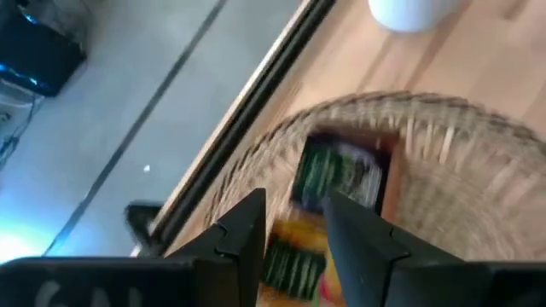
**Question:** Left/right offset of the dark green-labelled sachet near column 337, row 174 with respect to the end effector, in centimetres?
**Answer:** Best guess: 4.1 centimetres right.

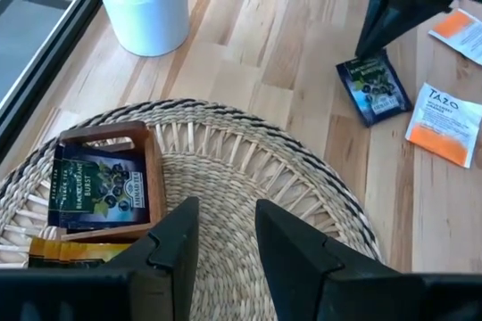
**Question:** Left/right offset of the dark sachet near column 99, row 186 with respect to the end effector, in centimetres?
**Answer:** Best guess: 9.6 centimetres left.

